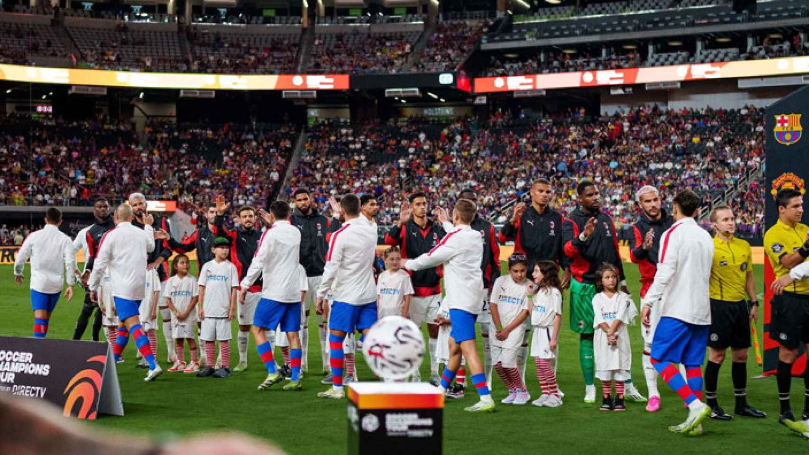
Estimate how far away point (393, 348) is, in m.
3.998
